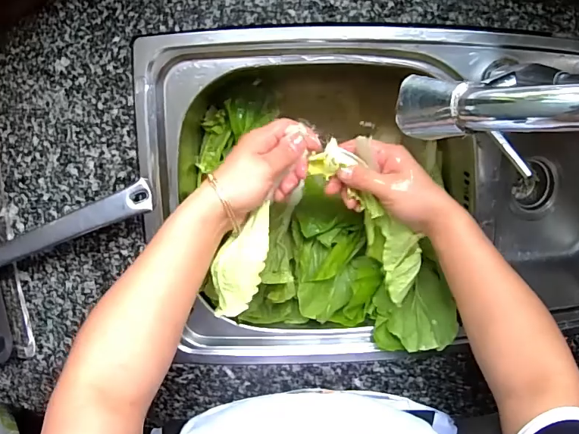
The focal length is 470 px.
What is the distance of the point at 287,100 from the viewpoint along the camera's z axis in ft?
1.860

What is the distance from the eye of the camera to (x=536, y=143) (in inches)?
30.20

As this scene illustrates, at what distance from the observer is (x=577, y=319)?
54.9 centimetres

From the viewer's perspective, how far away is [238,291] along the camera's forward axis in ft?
1.350

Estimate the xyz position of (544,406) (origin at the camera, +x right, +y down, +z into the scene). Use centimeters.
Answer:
(22.0, 16.7, 33.7)

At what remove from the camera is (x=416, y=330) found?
1.655ft

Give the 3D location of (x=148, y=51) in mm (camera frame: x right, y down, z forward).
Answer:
(-146, -170, 448)

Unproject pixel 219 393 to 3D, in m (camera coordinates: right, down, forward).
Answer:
(-0.085, 0.216, 0.539)

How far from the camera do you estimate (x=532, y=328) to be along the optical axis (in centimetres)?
35.5

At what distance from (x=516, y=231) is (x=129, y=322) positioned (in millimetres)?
598

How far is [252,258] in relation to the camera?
1.357 feet

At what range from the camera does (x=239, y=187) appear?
1.343 ft

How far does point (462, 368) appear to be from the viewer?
53.3 cm
